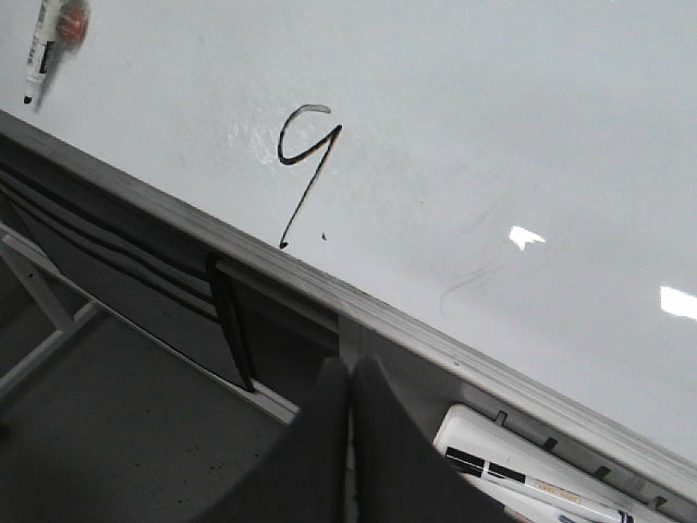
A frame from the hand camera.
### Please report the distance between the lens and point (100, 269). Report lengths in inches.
27

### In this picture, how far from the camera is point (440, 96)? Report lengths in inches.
12

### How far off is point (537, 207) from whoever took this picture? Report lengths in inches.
12

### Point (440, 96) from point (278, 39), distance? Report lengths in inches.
5

